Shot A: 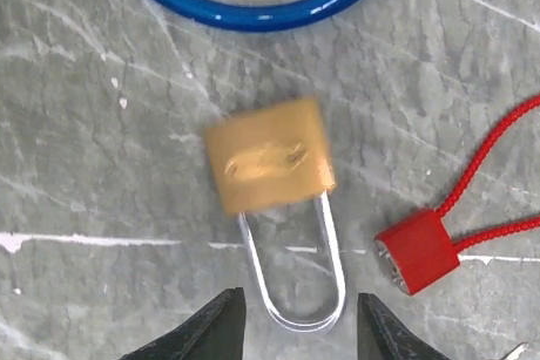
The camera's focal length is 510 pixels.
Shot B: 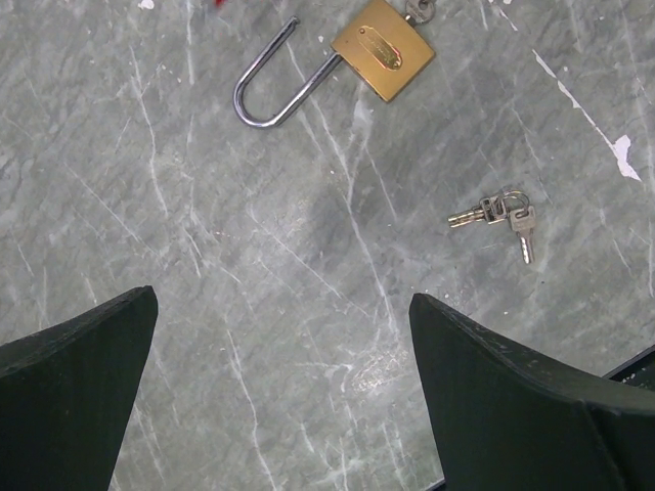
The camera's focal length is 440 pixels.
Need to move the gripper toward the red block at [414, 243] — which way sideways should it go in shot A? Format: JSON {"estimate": "right"}
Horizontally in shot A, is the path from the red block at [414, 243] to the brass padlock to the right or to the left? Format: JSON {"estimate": "left"}
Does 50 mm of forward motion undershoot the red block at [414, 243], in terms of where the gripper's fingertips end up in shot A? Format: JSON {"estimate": true}
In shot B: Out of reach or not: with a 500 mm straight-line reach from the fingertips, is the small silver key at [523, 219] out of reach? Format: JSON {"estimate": false}
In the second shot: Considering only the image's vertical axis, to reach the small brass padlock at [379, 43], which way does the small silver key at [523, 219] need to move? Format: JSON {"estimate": "up"}
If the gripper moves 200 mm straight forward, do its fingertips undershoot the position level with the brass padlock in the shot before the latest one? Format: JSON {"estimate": false}
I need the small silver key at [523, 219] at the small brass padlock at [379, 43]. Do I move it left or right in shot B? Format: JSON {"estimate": "left"}
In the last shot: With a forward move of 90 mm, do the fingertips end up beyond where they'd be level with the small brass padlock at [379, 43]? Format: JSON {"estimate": false}
